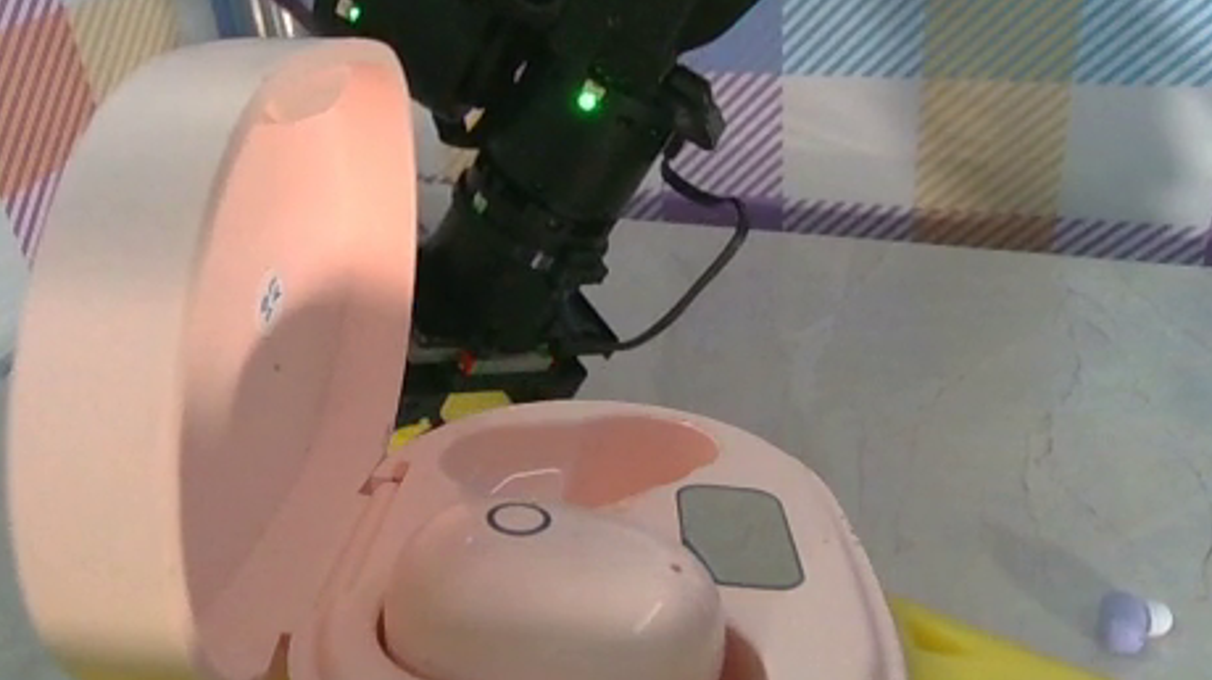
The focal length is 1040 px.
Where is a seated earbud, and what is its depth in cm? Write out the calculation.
Pixel: (559, 607)
Edge pixels: (398, 557), (720, 665)
Span in pixels = √((720 - 398)² + (665 - 557)²) = 340 px
Real span ≈ 2.1 cm
Depth = focal length × real span / span in pixels = 1040 × 2.1 / 340 = 6.4 cm
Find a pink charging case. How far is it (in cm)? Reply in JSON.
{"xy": [248, 528], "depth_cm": 7.7}
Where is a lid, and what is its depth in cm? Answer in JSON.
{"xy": [162, 370], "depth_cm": 4.7}
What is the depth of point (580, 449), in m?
0.10
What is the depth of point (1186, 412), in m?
0.45
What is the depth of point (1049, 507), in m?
0.41
